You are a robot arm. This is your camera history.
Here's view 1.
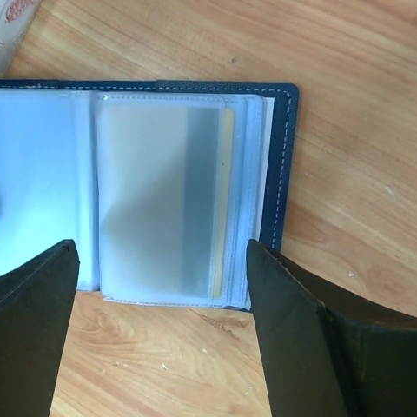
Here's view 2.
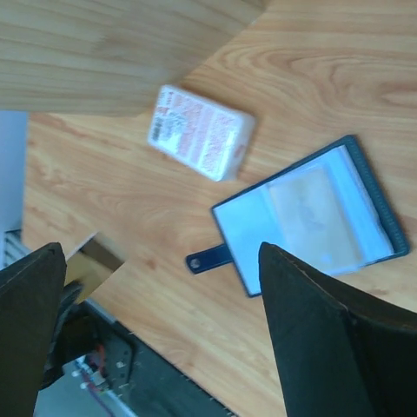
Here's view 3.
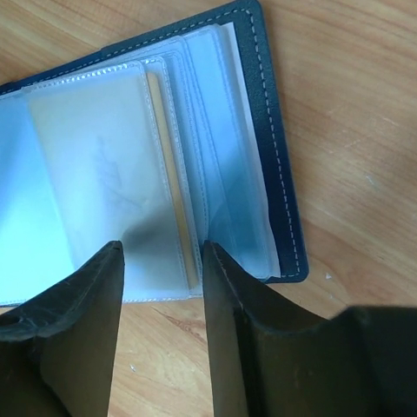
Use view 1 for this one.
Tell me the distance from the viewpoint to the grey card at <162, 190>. It's about 16.1cm away.
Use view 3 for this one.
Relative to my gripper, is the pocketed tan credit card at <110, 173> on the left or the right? That's left.
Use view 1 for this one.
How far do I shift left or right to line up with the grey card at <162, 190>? It's 0.6cm right.
